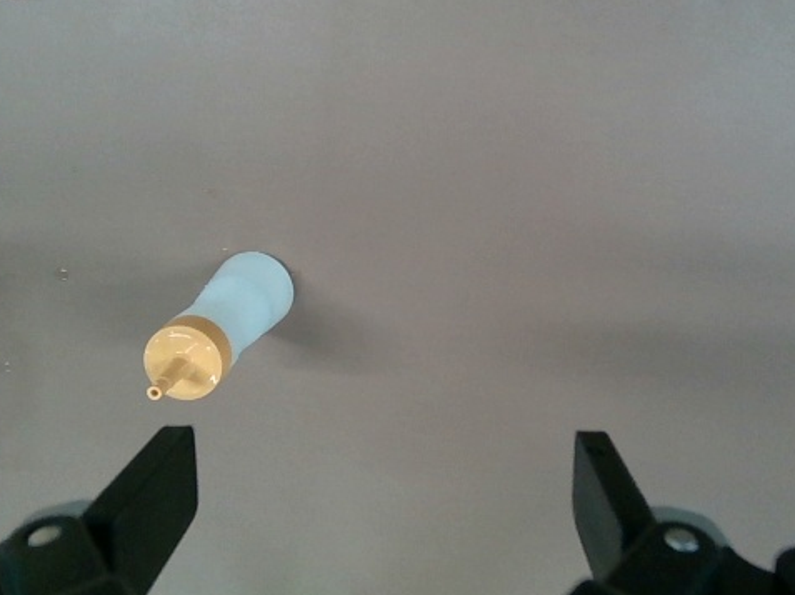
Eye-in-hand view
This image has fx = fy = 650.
* **the bottle distance along gripper axis:** 247 mm.
* **lateral correction for the bottle:** Left.
